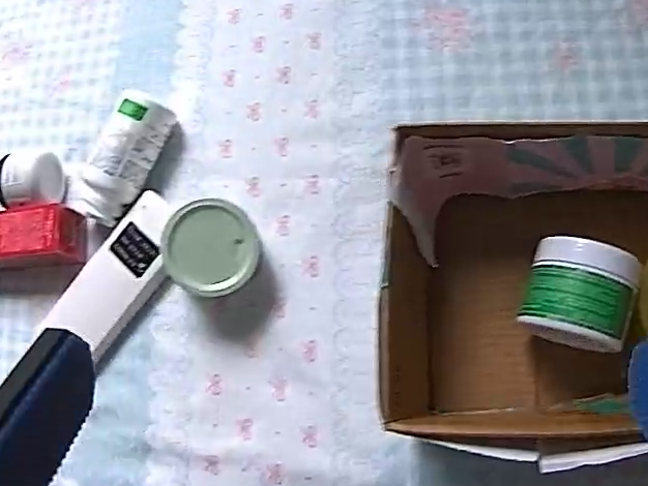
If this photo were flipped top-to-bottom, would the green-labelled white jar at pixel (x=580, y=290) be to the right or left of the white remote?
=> right
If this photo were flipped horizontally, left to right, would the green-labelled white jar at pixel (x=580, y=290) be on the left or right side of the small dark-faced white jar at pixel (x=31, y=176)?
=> left
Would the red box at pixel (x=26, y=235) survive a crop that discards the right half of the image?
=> yes
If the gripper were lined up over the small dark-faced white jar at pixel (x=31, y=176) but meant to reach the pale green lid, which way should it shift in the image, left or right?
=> right
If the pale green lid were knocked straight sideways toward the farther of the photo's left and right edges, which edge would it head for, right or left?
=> right
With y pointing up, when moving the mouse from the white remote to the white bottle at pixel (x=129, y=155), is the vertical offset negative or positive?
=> positive
